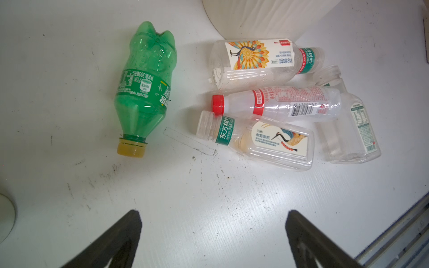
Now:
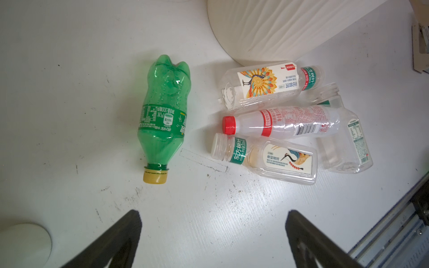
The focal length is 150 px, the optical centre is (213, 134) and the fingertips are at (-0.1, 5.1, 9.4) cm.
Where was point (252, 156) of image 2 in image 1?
[243, 140]
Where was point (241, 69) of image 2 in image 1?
[230, 40]
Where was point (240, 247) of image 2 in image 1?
[226, 240]
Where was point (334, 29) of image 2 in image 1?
out of view
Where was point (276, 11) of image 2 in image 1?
out of view
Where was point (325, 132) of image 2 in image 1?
[324, 115]
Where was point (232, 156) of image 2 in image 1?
[218, 135]
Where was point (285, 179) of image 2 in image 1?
[277, 163]
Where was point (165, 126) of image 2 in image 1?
[141, 92]
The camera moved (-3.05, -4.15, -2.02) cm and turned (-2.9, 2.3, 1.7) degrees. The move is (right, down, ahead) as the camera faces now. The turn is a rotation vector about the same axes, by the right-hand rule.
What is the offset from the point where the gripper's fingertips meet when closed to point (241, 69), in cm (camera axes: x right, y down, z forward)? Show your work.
In image 1: (230, 40)
Lens distortion: small
Without the rotation = (230, 40) rotated by (2.9, -2.3, -1.7) degrees = (221, 29)
Disparity in y = 29 - 69 = -40 px
Pixels from centre = 29 - 134 = -105 px
Depth = (focal length × move down - pixels from centre × move ahead) / disparity = (150 × (-4.15) - (-105) × (-2.02)) / (-40) = (-622.5 - 212.1) / (-40) = -834.6 / (-40) = 20.9 cm
Right of the camera ≈ 3.9 cm
Down from the camera ≈ -8.5 cm
From the fingertips = (right, down, depth) - fingertips = (3.9, -8.5, 20.9) - (-0.1, 5.1, 9.4) = (4.0, -13.6, 11.5) cm
Between the fingers? no
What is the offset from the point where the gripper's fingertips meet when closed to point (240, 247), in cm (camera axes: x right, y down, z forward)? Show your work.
In image 1: (226, 240)
Lens distortion: small, but non-square pixels can throw off triangulation
Estimated depth ≈ 25.3 cm
Right of the camera ≈ 4.5 cm
Down from the camera ≈ 18.0 cm
From the fingertips = (right, down, depth) - fingertips = (4.5, 18.0, 25.3) - (-0.1, 5.1, 9.4) = (4.6, 12.9, 15.9) cm
Between the fingers? no
